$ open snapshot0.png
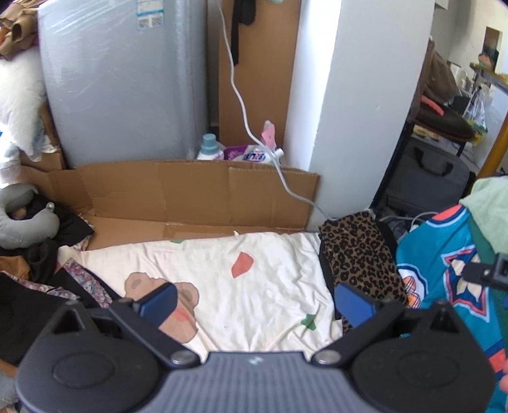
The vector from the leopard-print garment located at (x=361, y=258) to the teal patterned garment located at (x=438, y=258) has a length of 19.7 cm.
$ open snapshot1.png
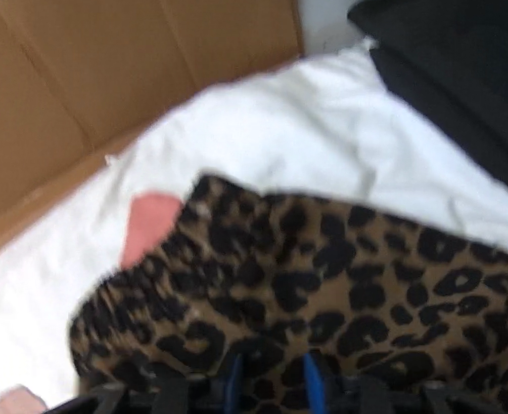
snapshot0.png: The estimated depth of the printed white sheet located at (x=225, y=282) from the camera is 58.1 cm.
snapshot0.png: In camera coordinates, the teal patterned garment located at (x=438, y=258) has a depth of 43.9 cm.
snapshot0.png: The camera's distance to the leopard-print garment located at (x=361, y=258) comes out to 55.6 cm.
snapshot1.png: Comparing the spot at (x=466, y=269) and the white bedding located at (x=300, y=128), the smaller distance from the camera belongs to the spot at (x=466, y=269).
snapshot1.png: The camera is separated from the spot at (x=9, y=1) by 20.6 cm.
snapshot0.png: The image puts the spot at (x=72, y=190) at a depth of 64.1 cm.
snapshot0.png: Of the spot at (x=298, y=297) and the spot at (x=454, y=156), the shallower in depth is the spot at (x=298, y=297).
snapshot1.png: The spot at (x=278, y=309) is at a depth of 16.4 cm.
